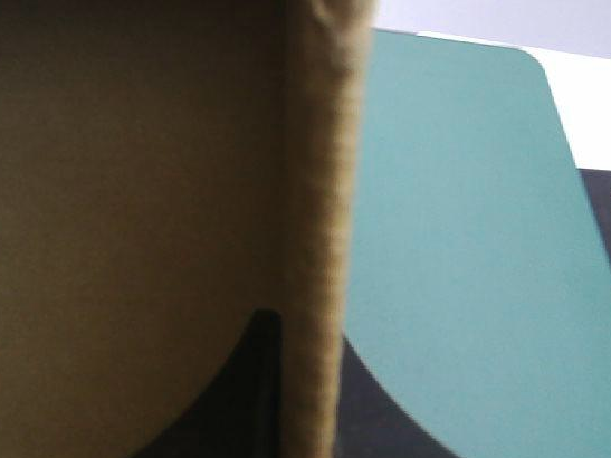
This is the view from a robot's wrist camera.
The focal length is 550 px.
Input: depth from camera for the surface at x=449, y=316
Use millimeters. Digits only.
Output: 475
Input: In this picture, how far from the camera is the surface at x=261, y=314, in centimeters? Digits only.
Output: 11.5
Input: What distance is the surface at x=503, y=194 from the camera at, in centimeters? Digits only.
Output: 54.2
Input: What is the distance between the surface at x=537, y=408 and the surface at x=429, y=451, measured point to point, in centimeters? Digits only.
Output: 44.1
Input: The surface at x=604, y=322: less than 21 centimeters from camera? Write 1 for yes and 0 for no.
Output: 0
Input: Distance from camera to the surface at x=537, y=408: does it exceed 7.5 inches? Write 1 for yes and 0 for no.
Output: 1
